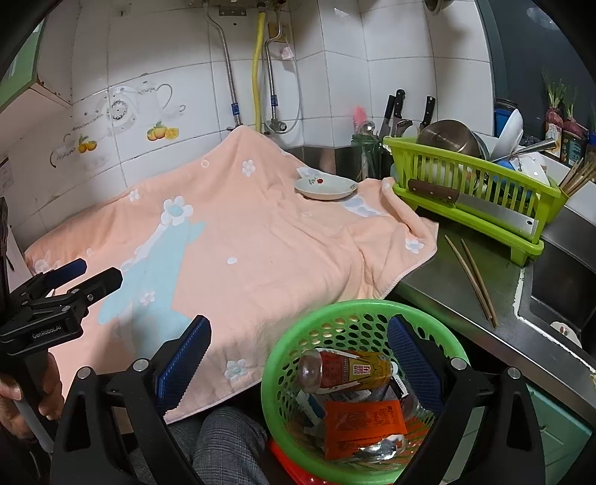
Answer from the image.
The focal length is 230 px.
Compute the norm of the vector from the surface at 186,265 to the surface at 291,318. Round it.
9 inches.
Not the pixel distance, the real one: how far is the surface at 217,312 from the surface at 275,175? Round it.
19 inches.
Could you tell me how far apart the surface at 237,178 and the surface at 336,82 really are? Round it.
18 inches.
Does the surface at 336,82 lie beyond 17 inches of the camera? Reply YES or NO.
YES.
What's the depth to the surface at 217,312? Round it.
12 inches.
In this photo, does the surface at 237,178 lie less than 50 inches from the point the shot was taken from? Reply YES or NO.
YES.
Which is closer: the surface at 275,175, the surface at 186,265?
The surface at 186,265.
Determine whether the surface at 291,318 is positioned farther from the camera than the surface at 336,175. Reply YES or NO.
NO.
